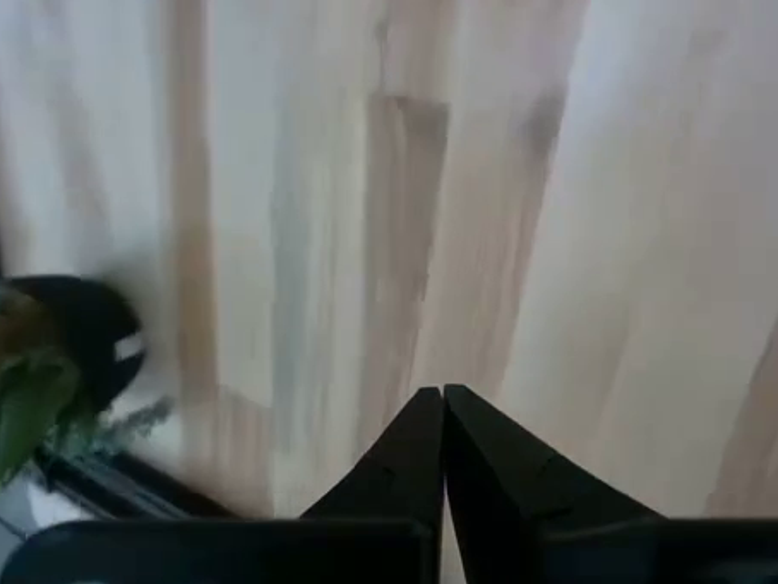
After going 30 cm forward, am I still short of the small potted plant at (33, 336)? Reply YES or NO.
NO
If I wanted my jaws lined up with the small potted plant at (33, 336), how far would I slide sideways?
Roughly 20.4 cm left.
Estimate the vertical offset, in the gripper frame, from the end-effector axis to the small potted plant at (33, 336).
The gripper should go 5.9 cm down.
